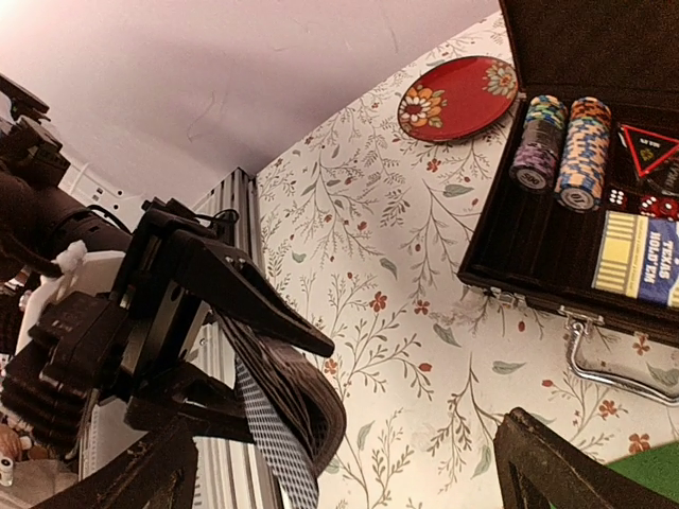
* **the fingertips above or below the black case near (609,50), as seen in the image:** Below
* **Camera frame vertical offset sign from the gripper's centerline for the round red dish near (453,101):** Up
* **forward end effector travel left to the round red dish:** 15.0 inches
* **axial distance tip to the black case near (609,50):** 8.4 inches
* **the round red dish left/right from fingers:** 5.4 inches right
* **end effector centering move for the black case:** 9.3 inches right, 6.0 inches up
